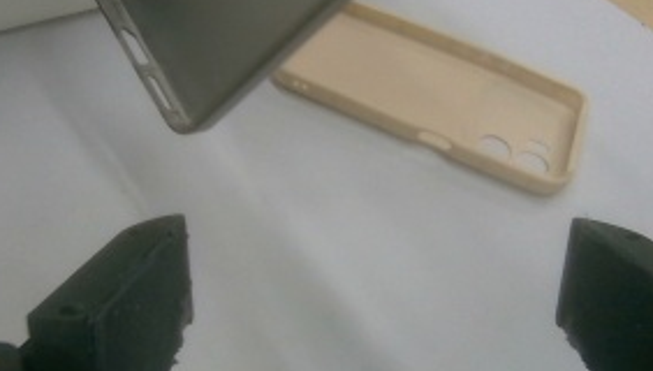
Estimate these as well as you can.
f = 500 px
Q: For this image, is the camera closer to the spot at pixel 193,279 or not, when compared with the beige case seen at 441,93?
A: Yes.
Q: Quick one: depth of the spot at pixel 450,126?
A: 25.9 cm.
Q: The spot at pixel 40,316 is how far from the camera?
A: 6.4 cm.
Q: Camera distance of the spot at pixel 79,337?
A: 6.4 cm.
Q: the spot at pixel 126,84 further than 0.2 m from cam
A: Yes.
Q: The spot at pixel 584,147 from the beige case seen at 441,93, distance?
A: 7.9 cm.
